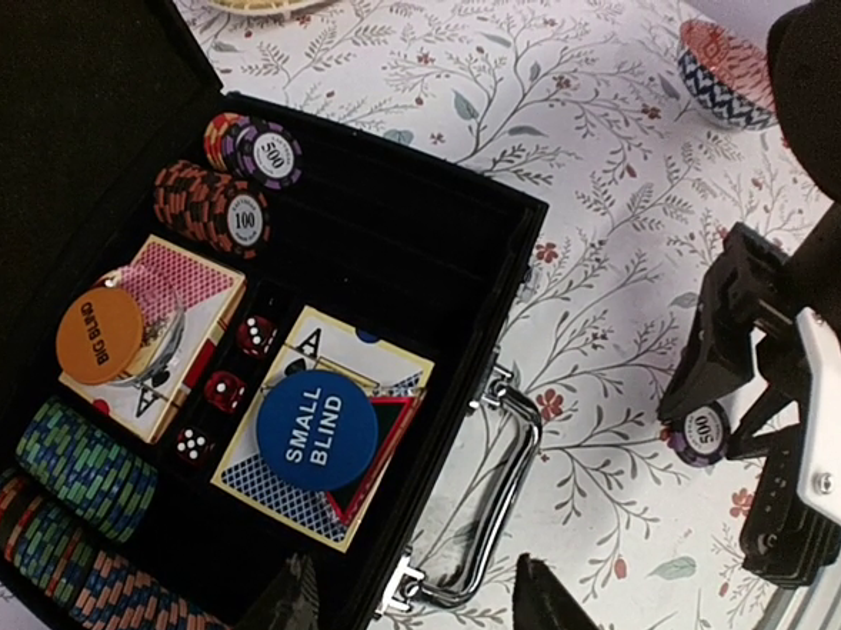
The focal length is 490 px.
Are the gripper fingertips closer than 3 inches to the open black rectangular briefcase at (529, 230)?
No.

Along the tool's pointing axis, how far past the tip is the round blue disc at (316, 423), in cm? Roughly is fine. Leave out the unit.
9

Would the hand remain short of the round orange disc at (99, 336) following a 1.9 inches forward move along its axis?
Yes.

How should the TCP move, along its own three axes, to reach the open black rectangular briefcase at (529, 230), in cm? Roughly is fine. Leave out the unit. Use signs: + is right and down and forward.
6, -3, 17

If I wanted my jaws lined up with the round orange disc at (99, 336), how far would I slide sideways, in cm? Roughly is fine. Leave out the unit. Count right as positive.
-15

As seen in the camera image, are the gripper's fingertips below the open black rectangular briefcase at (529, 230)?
Yes.

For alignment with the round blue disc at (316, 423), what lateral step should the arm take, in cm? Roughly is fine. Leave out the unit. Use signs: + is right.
-4

